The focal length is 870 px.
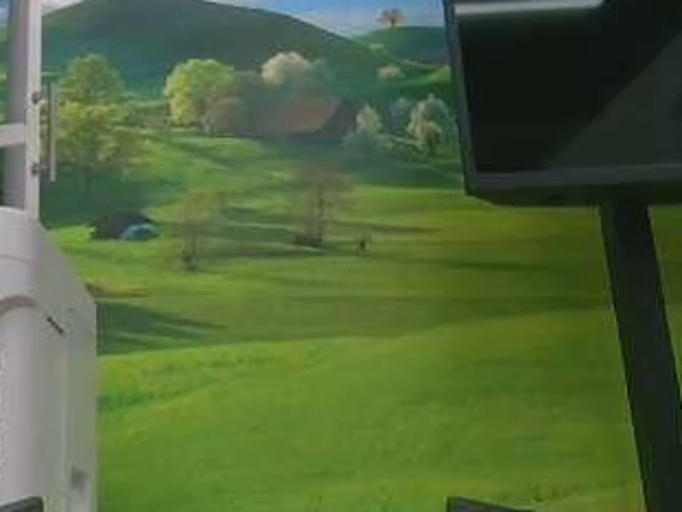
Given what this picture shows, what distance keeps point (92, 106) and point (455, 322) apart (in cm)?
59.4

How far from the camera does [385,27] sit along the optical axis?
4.242 ft

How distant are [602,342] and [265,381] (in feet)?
1.424

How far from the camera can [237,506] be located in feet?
3.480

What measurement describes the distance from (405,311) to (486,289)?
0.361ft

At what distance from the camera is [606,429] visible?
1127 millimetres

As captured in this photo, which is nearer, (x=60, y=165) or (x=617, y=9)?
(x=617, y=9)

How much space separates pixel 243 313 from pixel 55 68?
46.9 centimetres

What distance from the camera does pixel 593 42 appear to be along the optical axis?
39.14 inches

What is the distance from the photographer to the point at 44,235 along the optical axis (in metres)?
0.663

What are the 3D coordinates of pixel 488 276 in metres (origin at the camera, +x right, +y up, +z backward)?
(0.189, -0.030, -1.181)

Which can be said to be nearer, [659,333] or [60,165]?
[659,333]

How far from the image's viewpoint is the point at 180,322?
1131 mm

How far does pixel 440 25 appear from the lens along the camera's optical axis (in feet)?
4.241

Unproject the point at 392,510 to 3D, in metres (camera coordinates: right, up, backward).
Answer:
(0.062, -0.318, -1.075)

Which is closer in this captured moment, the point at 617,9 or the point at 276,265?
the point at 617,9

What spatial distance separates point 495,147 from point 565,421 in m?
0.387

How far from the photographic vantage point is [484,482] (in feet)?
3.586

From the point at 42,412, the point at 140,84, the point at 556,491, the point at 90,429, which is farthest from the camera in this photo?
the point at 140,84

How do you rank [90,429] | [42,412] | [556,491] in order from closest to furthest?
[42,412] → [90,429] → [556,491]

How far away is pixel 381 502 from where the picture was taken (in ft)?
3.534

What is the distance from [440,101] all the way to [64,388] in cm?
74.3

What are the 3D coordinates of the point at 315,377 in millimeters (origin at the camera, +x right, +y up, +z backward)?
(-35, -159, -1121)
